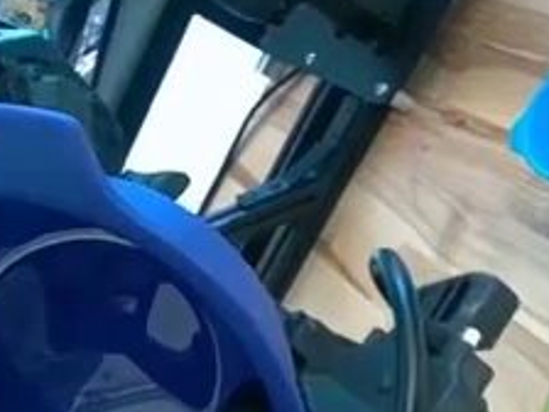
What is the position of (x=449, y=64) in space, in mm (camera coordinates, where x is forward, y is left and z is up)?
(542, -114, 91)

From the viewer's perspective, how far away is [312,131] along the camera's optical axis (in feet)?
2.01

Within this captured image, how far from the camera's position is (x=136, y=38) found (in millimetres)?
879

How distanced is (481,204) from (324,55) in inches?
7.73

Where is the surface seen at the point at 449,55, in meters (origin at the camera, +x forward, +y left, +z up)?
(0.546, -0.115, 0.098)

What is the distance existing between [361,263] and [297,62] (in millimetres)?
186

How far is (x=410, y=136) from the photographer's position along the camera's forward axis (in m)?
0.55

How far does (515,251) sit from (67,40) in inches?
29.43

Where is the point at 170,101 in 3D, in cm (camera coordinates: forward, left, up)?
(90.3, 11.9, 11.6)

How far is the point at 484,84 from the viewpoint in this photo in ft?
1.67

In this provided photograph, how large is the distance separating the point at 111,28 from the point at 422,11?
0.48 metres

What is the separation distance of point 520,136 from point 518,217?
0.05 metres

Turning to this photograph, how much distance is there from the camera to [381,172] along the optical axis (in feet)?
1.83

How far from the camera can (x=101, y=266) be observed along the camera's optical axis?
0.13 meters

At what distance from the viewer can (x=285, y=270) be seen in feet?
1.94

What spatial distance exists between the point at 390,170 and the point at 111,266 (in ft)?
1.42

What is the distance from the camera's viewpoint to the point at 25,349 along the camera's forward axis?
13.4 centimetres

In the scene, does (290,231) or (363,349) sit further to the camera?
(290,231)

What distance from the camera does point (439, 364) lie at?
24.2cm
